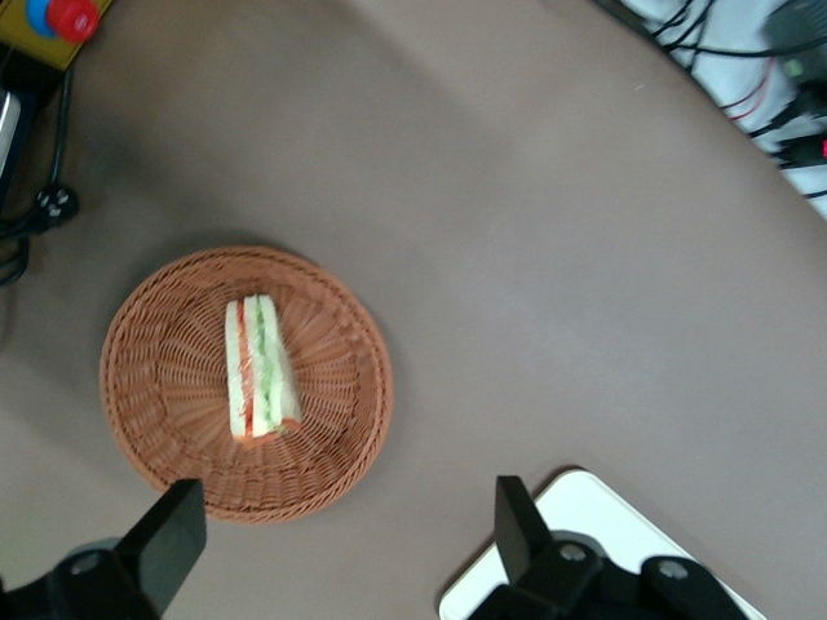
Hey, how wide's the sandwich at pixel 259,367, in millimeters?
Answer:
56 mm
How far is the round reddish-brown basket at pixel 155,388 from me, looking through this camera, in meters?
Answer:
0.538 m
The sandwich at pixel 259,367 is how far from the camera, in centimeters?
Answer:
46.1 cm
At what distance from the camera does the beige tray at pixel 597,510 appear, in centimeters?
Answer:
60.6 cm
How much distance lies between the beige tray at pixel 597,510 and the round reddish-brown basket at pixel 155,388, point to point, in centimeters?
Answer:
53.0 cm
